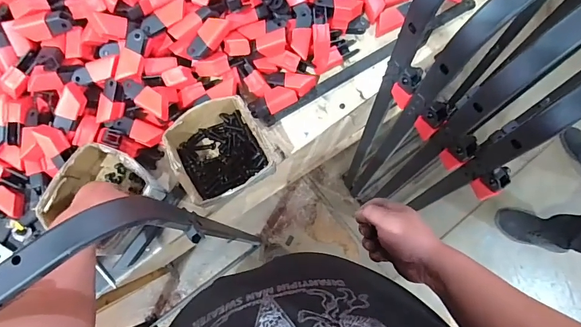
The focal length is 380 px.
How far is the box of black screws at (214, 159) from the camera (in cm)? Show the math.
Edges: (175, 177), (260, 126)
Actual size: about 16.6 cm
Apparent size = sqrt((260 - 175)^2 + (177 - 126)^2) = 99 px
Depth = focal length * actual size / apparent size = 380 * 16.6 / 99 = 63.7 cm
